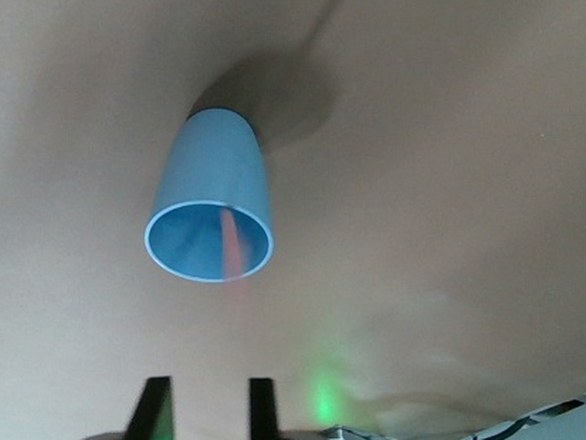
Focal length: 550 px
Estimate the camera's range to the surface at x=453, y=267. Roughly is fine. Write numbers in words. -> Fifty-three centimetres.
How much distance separates the camera from the surface at x=203, y=92? Roughly is fine. Write numbers in words. -> Thirty-seven centimetres.
Distance from camera: which is greater, the surface at x=477, y=389 or the surface at x=375, y=114? -> The surface at x=477, y=389.
Need the farther of the surface at x=159, y=432 and the surface at x=397, y=246 from the camera. -> The surface at x=397, y=246.
Would you say the surface at x=10, y=385 lies more than 40 centimetres from where the camera is? -> Yes.
If you measured straight from the surface at x=159, y=432 to the surface at x=397, y=246 with a ruler, what would you get? Roughly is fine. Write numbers in words. -> Thirty-eight centimetres.
